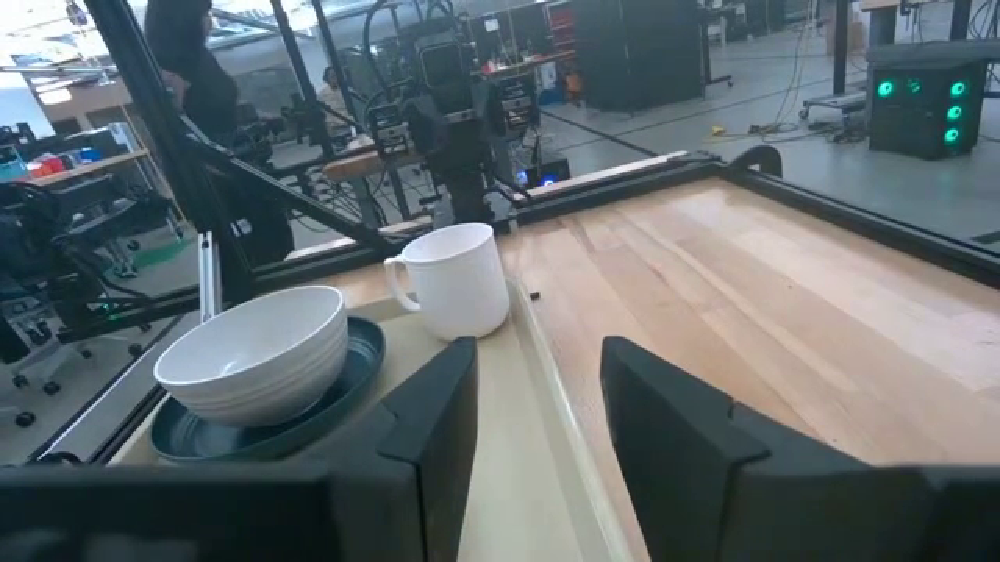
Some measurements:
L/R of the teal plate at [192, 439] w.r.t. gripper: left
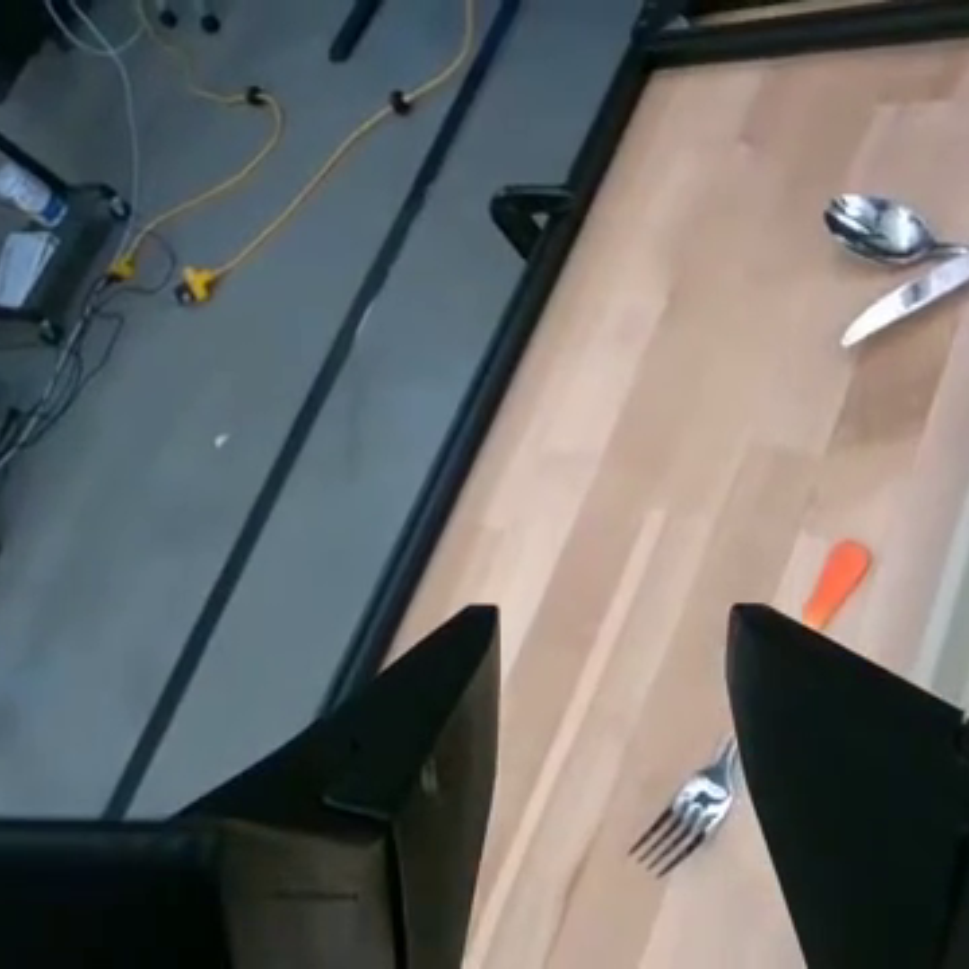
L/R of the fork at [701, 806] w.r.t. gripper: right
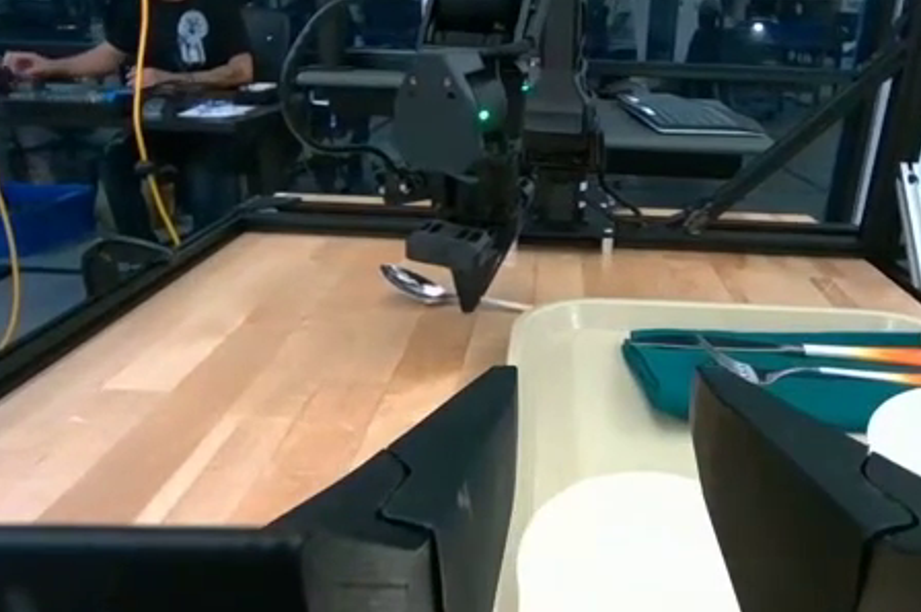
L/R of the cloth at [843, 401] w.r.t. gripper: right
